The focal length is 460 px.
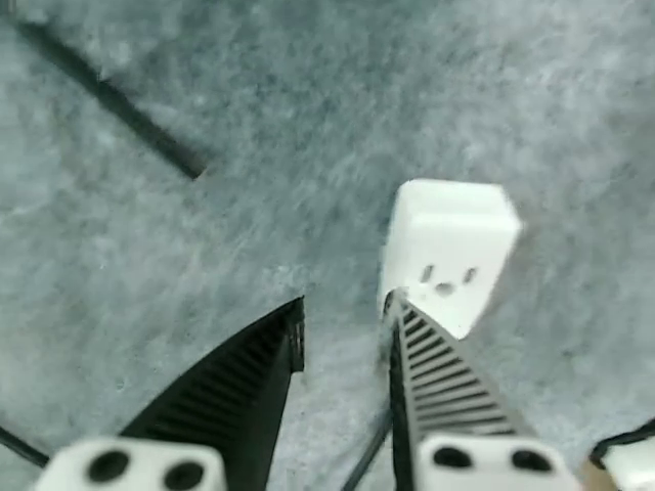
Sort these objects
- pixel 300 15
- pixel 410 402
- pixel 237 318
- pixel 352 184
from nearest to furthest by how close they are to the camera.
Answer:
1. pixel 410 402
2. pixel 300 15
3. pixel 352 184
4. pixel 237 318

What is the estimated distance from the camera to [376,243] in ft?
0.483

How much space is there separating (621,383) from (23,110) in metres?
0.220

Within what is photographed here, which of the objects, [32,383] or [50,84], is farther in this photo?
[32,383]

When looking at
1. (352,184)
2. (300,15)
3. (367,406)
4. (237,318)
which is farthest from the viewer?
(367,406)

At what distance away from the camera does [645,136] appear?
0.133 metres

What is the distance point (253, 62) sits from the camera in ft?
0.398

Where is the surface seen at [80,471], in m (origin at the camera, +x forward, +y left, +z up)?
(0.069, 0.037, -0.034)

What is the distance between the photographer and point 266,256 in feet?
0.485

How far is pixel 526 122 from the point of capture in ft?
0.429

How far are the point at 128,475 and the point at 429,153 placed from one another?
10.7 cm

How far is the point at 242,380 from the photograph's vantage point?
9.8 centimetres

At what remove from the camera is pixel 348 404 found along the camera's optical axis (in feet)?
0.587

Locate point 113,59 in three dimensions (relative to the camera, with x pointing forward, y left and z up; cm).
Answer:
(12.0, 5.5, 4.8)

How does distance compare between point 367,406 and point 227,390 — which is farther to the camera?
point 367,406

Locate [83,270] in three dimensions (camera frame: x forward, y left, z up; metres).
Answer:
(0.148, 0.077, -0.008)

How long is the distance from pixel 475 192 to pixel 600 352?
0.090m

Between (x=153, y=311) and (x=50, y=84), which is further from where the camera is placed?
(x=153, y=311)

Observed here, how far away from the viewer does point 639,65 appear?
124 millimetres

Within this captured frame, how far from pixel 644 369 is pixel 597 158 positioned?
92 millimetres

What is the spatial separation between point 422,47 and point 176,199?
0.081 m

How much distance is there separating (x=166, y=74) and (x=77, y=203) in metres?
0.048

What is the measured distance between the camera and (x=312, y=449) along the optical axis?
190 millimetres
